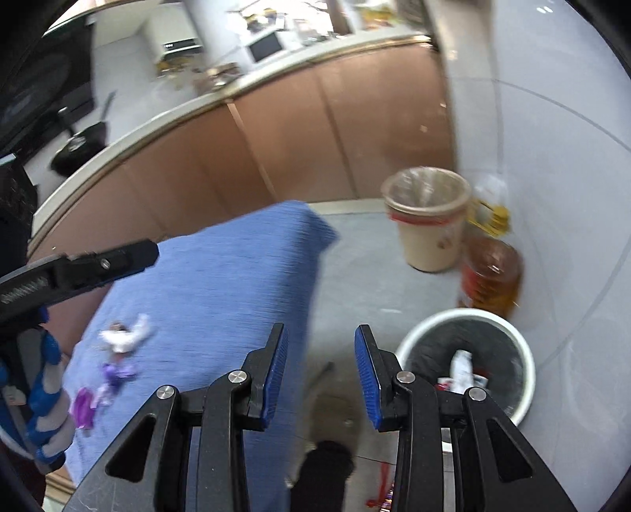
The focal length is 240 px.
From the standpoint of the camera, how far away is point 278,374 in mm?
92

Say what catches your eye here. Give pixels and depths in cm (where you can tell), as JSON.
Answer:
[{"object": "white tissue", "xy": [462, 364], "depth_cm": 42.8}, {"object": "big oil bottle", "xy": [493, 276], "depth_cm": 44.8}, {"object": "cloth", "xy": [221, 284], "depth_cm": 31.6}, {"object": "white bin", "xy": [527, 357]}, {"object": "beige bin", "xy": [428, 217], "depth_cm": 60.5}]

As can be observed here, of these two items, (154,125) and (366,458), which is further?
(154,125)

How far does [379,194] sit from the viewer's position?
1048 millimetres

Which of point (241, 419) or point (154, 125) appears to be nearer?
point (241, 419)

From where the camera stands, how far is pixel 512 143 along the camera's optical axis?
1.361 ft

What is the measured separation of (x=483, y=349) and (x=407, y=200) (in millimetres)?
537

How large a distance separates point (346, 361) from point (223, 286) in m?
0.48

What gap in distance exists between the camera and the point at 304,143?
0.96 meters

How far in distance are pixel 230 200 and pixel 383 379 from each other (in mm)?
1077

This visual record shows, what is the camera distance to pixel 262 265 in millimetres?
313

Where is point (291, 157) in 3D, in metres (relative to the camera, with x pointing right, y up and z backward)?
(-0.138, 0.513, -1.044)

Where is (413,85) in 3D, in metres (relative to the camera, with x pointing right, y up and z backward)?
(0.321, 0.641, -0.631)

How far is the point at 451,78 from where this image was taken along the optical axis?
44.5cm

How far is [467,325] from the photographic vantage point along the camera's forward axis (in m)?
0.38

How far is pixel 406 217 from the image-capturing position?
0.65 m

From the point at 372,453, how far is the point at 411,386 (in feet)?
1.89

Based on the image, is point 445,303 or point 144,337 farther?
point 445,303
